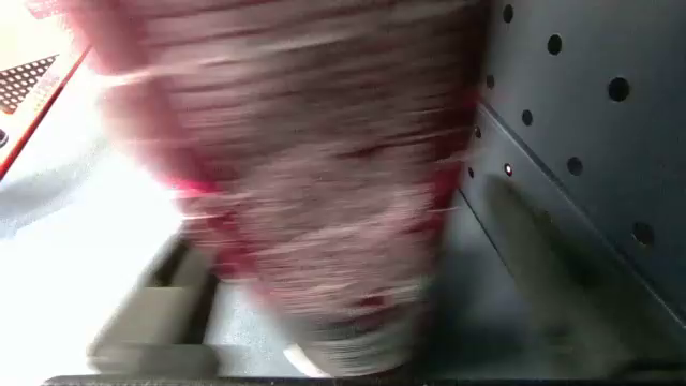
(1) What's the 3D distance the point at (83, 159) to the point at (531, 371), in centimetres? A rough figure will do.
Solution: ~31 centimetres
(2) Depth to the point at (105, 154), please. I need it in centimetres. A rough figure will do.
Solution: Maybe 26 centimetres.
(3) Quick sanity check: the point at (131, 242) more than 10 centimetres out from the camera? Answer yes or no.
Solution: Yes.
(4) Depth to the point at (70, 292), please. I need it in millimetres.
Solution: It's 189 millimetres away.
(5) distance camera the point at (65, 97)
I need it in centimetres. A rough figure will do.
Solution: I'd estimate 33 centimetres.
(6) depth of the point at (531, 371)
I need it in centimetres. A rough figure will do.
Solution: The point at (531, 371) sits about 14 centimetres away.
